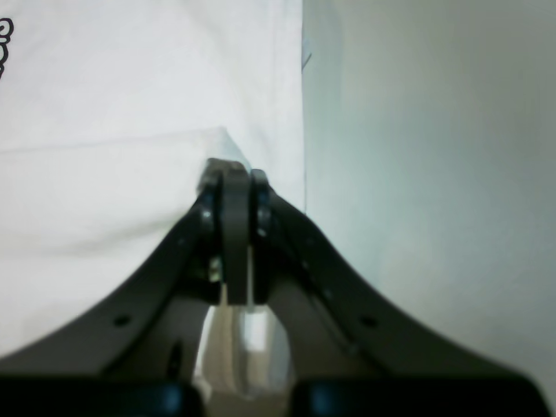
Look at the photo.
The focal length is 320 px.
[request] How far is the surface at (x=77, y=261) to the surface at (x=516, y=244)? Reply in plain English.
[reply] The actual distance between the surface at (x=77, y=261) and the surface at (x=516, y=244) is close to 23.6 cm.
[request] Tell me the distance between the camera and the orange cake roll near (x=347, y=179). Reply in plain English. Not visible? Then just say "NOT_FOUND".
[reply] NOT_FOUND
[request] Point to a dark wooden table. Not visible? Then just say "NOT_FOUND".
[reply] NOT_FOUND
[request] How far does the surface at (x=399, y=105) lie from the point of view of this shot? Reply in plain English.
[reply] In camera coordinates, the surface at (x=399, y=105) has a depth of 18.3 cm.
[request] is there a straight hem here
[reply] yes
